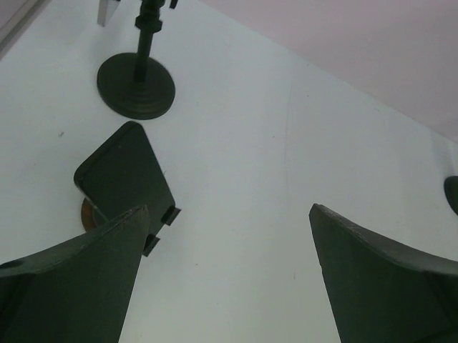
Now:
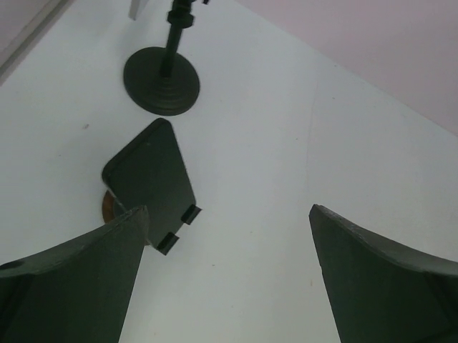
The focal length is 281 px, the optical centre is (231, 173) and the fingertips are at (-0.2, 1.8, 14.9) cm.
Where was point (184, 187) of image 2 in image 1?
[161, 189]
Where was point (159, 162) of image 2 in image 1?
[133, 164]
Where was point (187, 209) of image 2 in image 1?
[167, 210]
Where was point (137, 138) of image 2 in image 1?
[109, 142]
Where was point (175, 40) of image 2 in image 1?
[147, 45]
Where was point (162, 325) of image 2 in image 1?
[149, 326]
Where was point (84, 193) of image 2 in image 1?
[61, 200]
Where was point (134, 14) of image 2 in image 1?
[103, 21]
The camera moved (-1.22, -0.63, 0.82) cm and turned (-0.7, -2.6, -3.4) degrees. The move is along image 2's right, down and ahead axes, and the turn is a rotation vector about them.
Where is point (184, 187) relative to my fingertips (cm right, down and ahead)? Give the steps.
In image 1: (161, 189)
Lens distortion: small
Without the rotation = (161, 189) rotated by (0.7, 2.6, 3.4) degrees = (174, 182)
Shift in x = 174 - 184 = -10 px
Pixels from centre = 174 - 231 = -57 px
Depth = (focal length * move right - pixels from centre * move ahead) / shift = (281 * (-1.22) - (-57) * 0.82) / (-10) = (-342.82 - (-46.74)) / (-10) = -296.08 / (-10) = 29.6 cm
Right of the camera = (x - centre x) * depth / focal length = (184 - 231) * 29.6 / 281 = -5.0 cm
Down from the camera = (y - centre y) * depth / focal length = (187 - 173) * 29.6 / 281 = 1.5 cm
From the fingertips = (right, down, depth) - fingertips = (-5.0, 1.5, 29.6) - (-0.2, 1.8, 14.9) = (-4.8, -0.3, 14.7) cm
Would closing now pinch that exact spot? no
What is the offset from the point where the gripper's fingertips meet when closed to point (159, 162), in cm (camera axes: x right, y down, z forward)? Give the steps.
In image 1: (133, 164)
Lens distortion: small
Without the rotation = (133, 164) rotated by (0.7, 2.6, 3.4) degrees = (148, 155)
Shift in x = 148 - 159 = -11 px
Pixels from centre = 148 - 231 = -83 px
Depth = (focal length * move right - pixels from centre * move ahead) / shift = (281 * (-1.22) - (-83) * 0.82) / (-11) = (-342.82 - (-68.06)) / (-11) = -274.76 / (-11) = 25.0 cm
Right of the camera = (x - centre x) * depth / focal length = (159 - 231) * 25.0 / 281 = -6.4 cm
Down from the camera = (y - centre y) * depth / focal length = (162 - 173) * 25.0 / 281 = -1.0 cm
From the fingertips = (right, down, depth) - fingertips = (-6.4, -1.0, 25.0) - (-0.2, 1.8, 14.9) = (-6.2, -2.8, 10.1) cm
Would closing now pinch that exact spot? no
